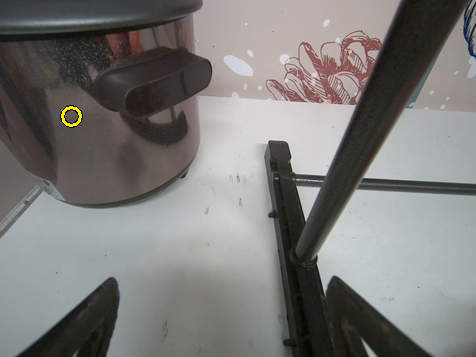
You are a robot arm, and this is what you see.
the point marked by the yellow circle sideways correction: left: 9.9 centimetres
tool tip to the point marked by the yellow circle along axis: 7.5 centimetres
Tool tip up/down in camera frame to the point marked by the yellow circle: up
